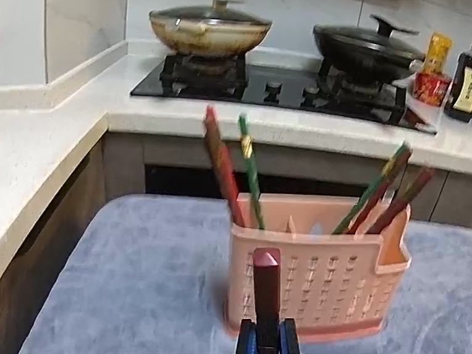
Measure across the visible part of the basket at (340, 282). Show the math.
Physical size ~ 15.7 cm
Opposite edges: (313, 339), (324, 197)
Apparent size = sqrt((324 - 313)**2 + (339 - 197)**2) = 142 px
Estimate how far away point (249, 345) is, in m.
0.108
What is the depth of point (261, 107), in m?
0.832
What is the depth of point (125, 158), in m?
0.788
